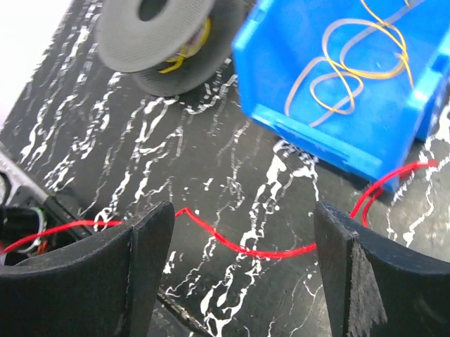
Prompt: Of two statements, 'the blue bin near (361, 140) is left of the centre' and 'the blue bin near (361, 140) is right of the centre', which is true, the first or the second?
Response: the second

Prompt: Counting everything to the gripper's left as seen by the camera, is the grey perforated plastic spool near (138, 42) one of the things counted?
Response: yes

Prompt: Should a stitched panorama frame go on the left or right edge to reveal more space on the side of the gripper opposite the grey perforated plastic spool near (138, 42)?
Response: right

